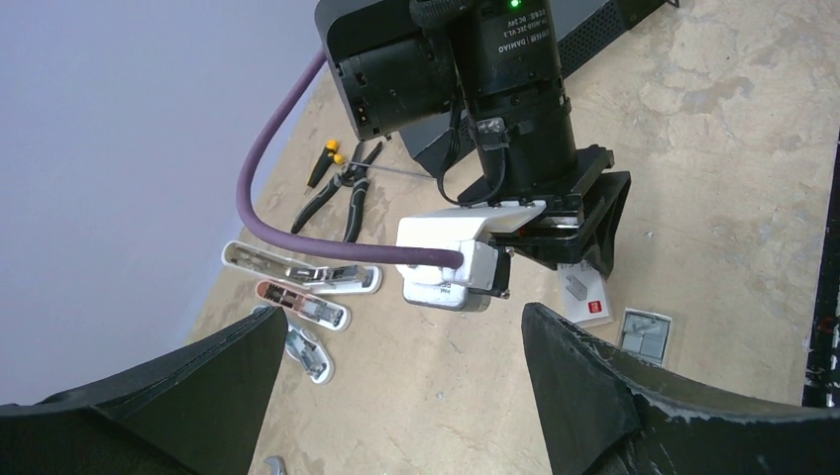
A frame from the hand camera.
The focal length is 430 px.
### distance from fingertips to the small white box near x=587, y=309? (in inches)
About 8.5 inches from the small white box.

